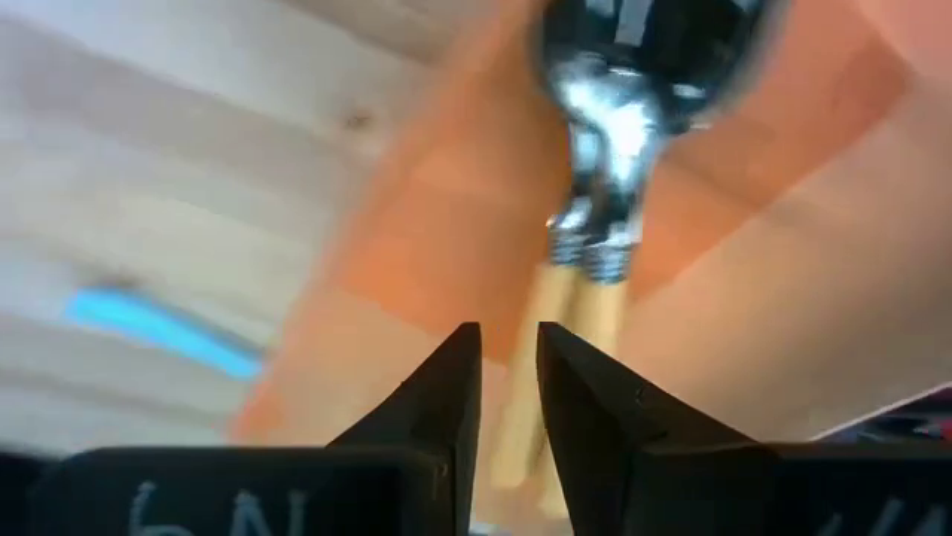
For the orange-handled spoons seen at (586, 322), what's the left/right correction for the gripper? Right by 2.0 cm.
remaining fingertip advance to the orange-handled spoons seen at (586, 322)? About 2.1 cm.
